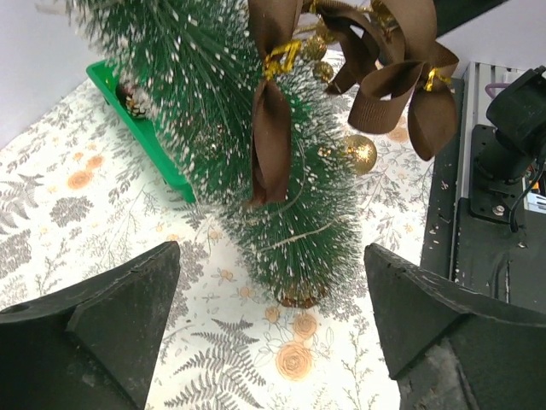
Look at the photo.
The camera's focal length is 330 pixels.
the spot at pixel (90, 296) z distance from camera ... 3 inches
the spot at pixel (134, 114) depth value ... 23 inches
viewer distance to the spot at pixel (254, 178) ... 6 inches
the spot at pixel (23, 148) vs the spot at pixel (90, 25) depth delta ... 19 inches
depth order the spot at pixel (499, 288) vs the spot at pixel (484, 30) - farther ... the spot at pixel (484, 30)
